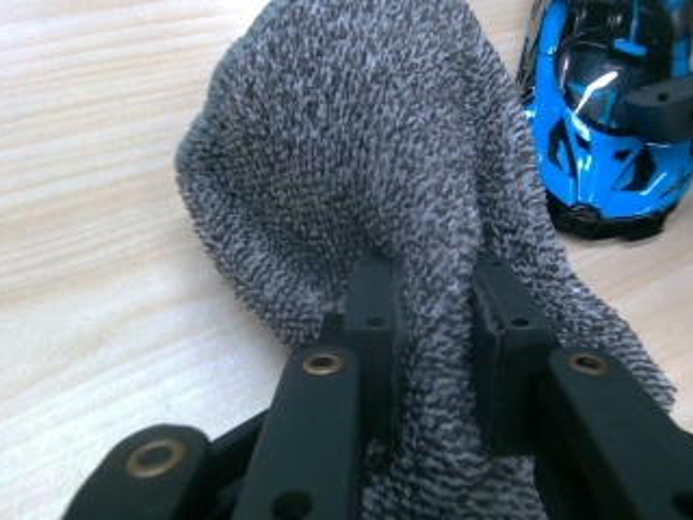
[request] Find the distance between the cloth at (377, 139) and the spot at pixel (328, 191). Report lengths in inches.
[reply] 0.6
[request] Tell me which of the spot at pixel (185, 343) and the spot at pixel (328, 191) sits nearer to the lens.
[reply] spot at pixel (328, 191)
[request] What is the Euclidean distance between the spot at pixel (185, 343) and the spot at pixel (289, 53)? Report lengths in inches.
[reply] 3.5
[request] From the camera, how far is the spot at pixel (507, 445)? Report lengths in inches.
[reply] 2.9
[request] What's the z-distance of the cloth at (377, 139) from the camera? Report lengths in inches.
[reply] 3.6
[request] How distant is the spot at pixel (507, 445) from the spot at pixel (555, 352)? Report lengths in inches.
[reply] 0.7
